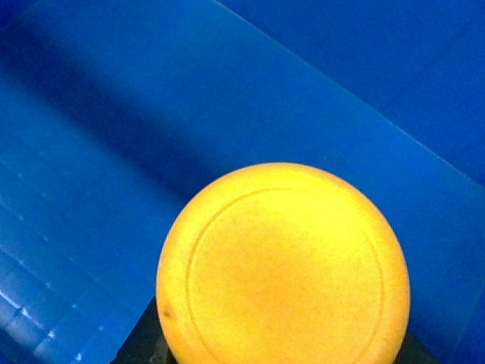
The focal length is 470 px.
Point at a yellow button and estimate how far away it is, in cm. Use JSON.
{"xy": [283, 280], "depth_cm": 6.9}
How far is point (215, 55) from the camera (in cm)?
36.9
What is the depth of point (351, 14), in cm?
31.0
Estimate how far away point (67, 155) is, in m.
0.326
